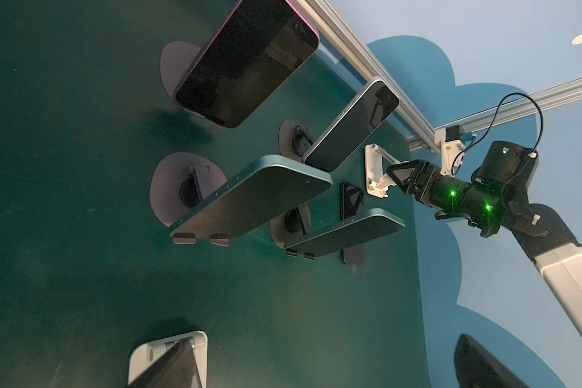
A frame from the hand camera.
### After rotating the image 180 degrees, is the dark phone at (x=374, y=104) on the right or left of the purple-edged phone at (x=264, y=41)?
left

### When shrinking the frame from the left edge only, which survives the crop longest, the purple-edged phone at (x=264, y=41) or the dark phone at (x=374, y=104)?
the dark phone

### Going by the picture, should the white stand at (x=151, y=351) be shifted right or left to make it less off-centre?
right

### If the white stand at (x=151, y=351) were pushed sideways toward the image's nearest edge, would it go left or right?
left

